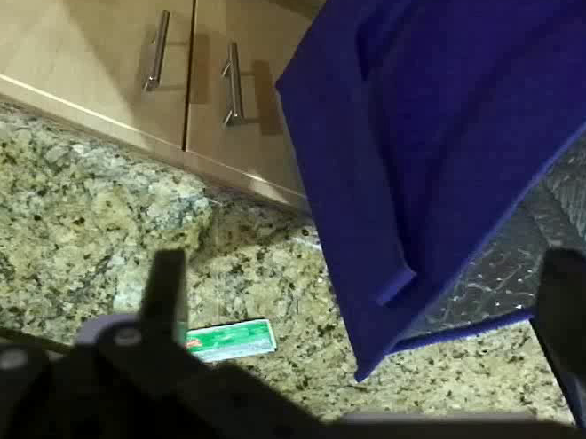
Is the green packet located at x=233, y=340 more remote from the camera than the bag located at x=471, y=92? Answer yes or no.
yes
Checking: how far is the spot at pixel x=352, y=219 from my camera right now (cm)?
43.3 centimeters
i need the depth for the spot at pixel x=234, y=328
In cm, please.
57.5 centimeters
In this picture, how far from the camera is the spot at pixel x=408, y=109 (cm)?
40.6 centimeters
Which one is more distant from the lens: the spot at pixel x=248, y=290 or the spot at pixel x=425, y=68?
the spot at pixel x=248, y=290
Find the distance between the spot at pixel x=381, y=371 and the camera. In cm, please.
62.4 centimeters
